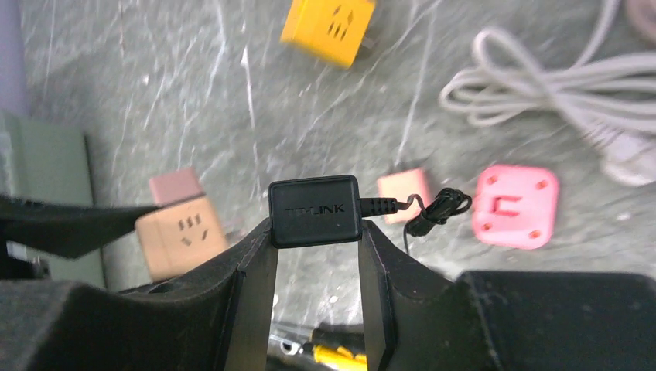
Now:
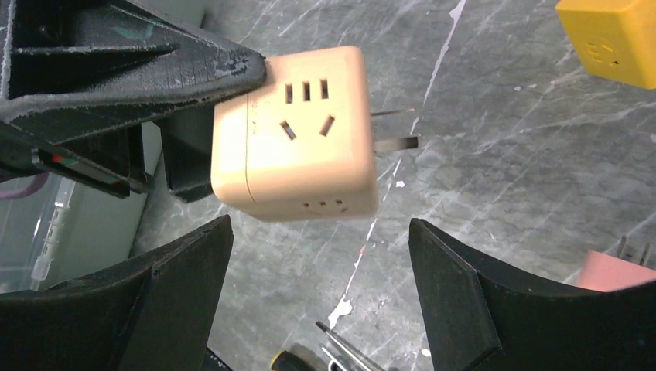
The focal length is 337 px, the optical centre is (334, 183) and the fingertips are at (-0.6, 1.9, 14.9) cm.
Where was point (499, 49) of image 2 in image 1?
[279, 72]
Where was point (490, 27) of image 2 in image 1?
[268, 60]
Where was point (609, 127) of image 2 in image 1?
[359, 94]
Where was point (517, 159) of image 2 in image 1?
[322, 140]
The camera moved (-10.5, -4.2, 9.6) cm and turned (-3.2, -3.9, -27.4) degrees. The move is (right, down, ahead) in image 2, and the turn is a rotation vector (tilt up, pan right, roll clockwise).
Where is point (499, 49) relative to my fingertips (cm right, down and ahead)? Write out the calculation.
Match in image 1: (279, 72)
Lens distortion: small
Corrected for the turn = (279, 72) rotated by (3.2, 3.9, 27.4) degrees = (363, 44)
Disparity in x = 363 - 499 = -136 px
Pixels from centre = 363 - 334 = 29 px
Depth = (focal length * move right - pixels from centre * move ahead) / disparity = (337 * (-10.5) - 29 * 9.6) / (-136) = (-3538.5 - 278.4) / (-136) = -3816.9 / (-136) = 28.1 cm
Right of the camera ~ 13.9 cm
Down from the camera ~ -11.4 cm
Offset = (right, down, depth) - fingertips = (13.9, -11.4, 28.1) - (-0.6, 1.9, 14.9) = (14.5, -13.3, 13.2) cm
Between the fingers? no
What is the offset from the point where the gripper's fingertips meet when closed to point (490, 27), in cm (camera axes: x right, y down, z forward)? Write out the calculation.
Match in image 1: (268, 60)
Lens distortion: small
Corrected for the turn = (268, 60) rotated by (3.2, 3.9, 27.4) degrees = (359, 28)
Disparity in x = 359 - 490 = -131 px
Pixels from centre = 359 - 334 = 25 px
Depth = (focal length * move right - pixels from centre * move ahead) / disparity = (337 * (-10.5) - 25 * 9.6) / (-131) = (-3538.5 - 240) / (-131) = -3778.5 / (-131) = 28.8 cm
Right of the camera ~ 13.6 cm
Down from the camera ~ -13.6 cm
Offset = (right, down, depth) - fingertips = (13.6, -13.6, 28.8) - (-0.6, 1.9, 14.9) = (14.2, -15.5, 13.9) cm
Between the fingers? no
